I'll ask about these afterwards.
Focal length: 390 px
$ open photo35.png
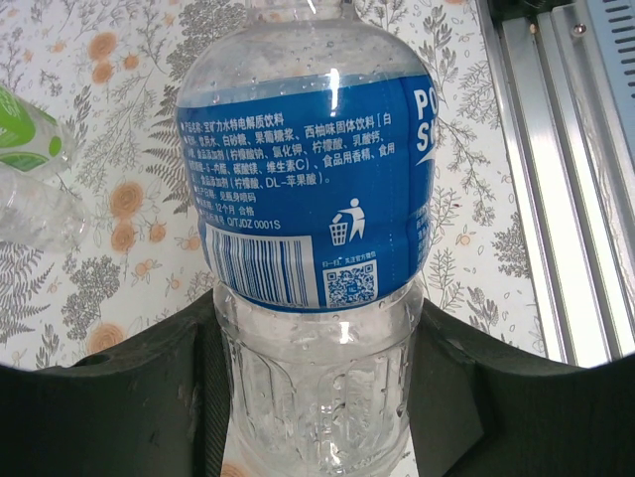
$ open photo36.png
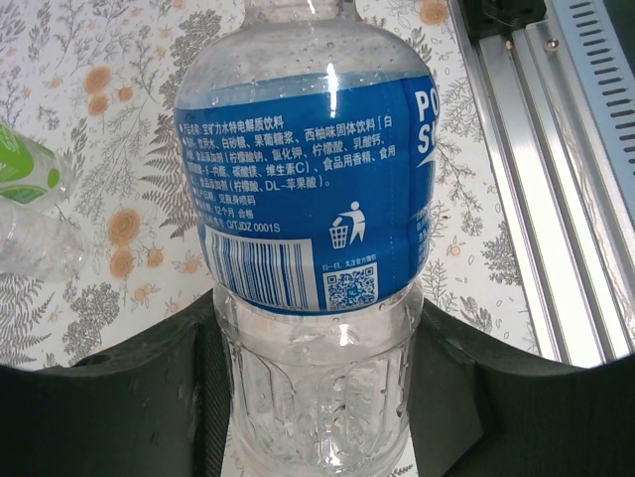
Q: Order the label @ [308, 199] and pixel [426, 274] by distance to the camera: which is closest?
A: The label @ [308, 199].
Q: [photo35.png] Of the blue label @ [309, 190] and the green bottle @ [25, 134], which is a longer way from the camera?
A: The green bottle.
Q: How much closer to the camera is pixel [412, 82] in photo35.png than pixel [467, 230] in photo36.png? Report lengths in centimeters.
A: 24.6 cm.
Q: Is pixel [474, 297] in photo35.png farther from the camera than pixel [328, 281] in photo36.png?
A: Yep.
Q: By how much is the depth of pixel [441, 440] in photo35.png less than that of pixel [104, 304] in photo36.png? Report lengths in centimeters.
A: 30.1 cm.
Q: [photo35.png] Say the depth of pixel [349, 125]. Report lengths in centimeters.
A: 7.8 cm.
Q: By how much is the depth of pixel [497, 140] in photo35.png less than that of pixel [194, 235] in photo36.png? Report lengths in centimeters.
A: 5.6 cm.
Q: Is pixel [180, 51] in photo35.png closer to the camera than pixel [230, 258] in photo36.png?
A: Nope.
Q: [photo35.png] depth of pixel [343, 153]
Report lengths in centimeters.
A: 7.9 cm.
